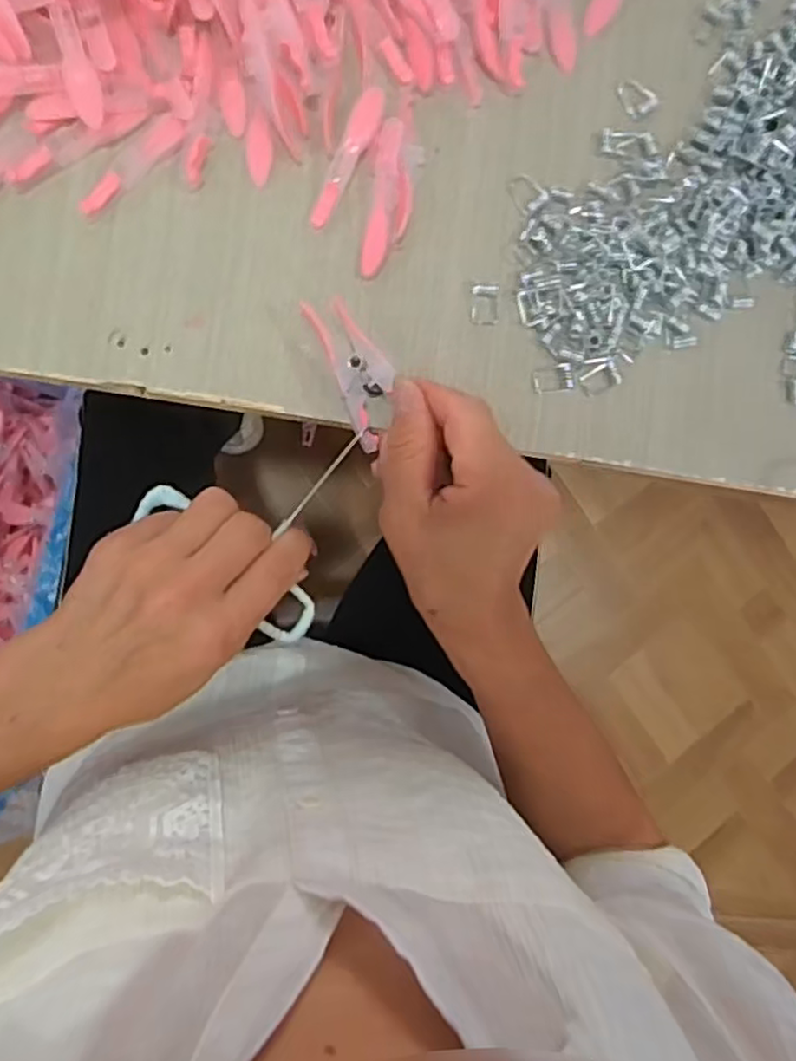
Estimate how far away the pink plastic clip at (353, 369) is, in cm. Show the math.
Endpoints: (305, 303), (372, 454)
Real size ≈ 8.0 cm
Size in pixels = √((372 - 305)² + (454 - 303)²) = 165 px
Focal length ≈ 690 px
Depth = focal length × real size / size in pixels = 690 × 8.0 / 165 = 33.5 cm
